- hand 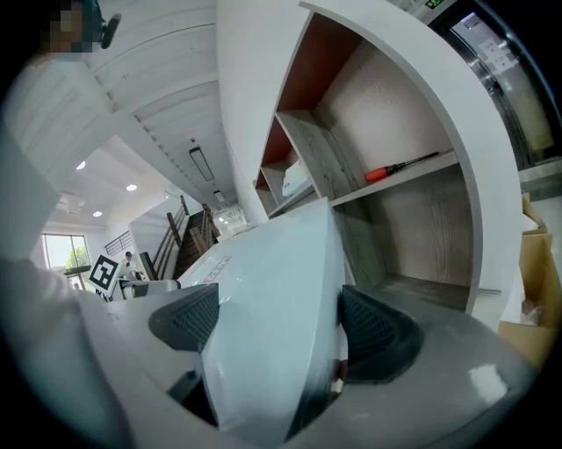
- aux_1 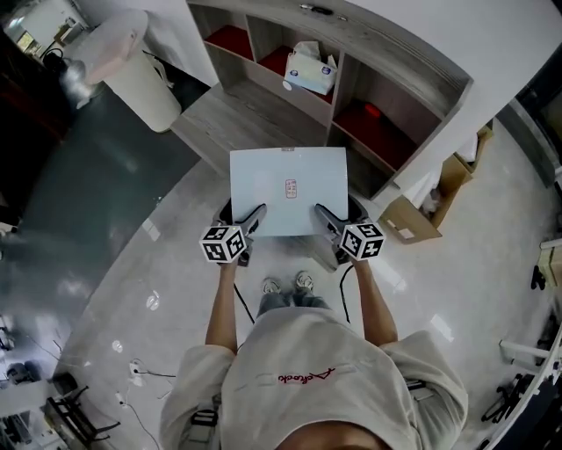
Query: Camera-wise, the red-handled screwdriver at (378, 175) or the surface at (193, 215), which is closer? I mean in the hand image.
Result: the red-handled screwdriver at (378, 175)
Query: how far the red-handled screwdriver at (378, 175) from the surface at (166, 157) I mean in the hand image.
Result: 2852 millimeters
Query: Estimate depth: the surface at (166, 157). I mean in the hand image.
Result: 1746 millimeters
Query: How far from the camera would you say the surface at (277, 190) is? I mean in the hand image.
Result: 586 millimeters
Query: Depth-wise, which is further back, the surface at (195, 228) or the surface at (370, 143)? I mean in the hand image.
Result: the surface at (195, 228)
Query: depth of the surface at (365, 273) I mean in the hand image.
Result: 304 millimeters
